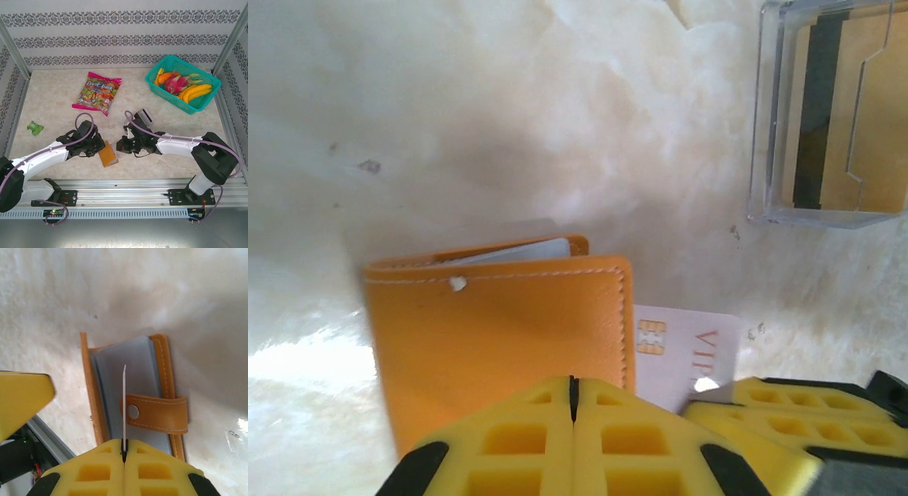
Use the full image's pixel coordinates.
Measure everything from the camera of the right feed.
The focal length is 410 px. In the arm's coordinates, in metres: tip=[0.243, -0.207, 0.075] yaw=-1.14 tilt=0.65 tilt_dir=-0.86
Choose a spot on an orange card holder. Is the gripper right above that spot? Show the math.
Orange card holder: pixel (496, 330)
Spot straight below the gripper: (521, 352)
Error right in the image ~ -0.005 m
Error up in the image ~ 0.007 m
Image right, in the arm's axes = (cos(yaw), sin(yaw)) = (cos(-1.14), sin(-1.14)) = (0.418, -0.909)
Image up, in the arm's axes = (-sin(yaw), cos(yaw)) = (0.909, 0.418)
Move = error right * image right + error up * image up = -0.005 * (0.418, -0.909) + 0.007 * (0.909, 0.418) = (0.004, 0.007) m
New position = tip + move = (0.243, -0.207) + (0.004, 0.007) = (0.247, -0.200) m
Distance to move = sqrt(0.004**2 + 0.007**2) = 0.008 m
Lined up (within 0.02 m)? 0.008 < 0.02, so yes
